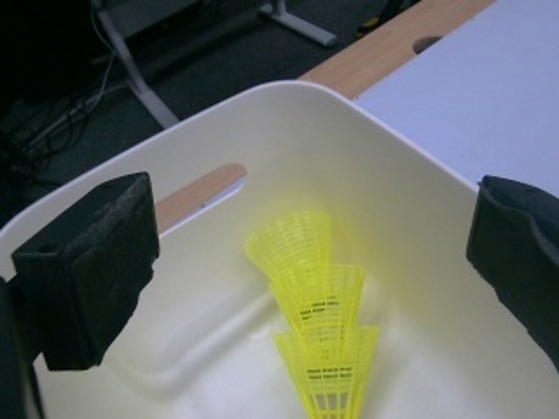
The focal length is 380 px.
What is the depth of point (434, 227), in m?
0.176
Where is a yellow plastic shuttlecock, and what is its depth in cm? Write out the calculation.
Pixel: (287, 247)
Opposite edges: (248, 256), (328, 232)
Size in the image = sqrt((328 - 248)^2 + (256 - 232)^2) = 84 px
True size: about 5.7 cm
Depth = focal length * true size / size in the image = 380 * 5.7 / 84 = 25.8 cm
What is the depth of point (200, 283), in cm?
25.9
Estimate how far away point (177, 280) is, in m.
0.246
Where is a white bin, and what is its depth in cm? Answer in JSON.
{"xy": [193, 365], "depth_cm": 25.6}
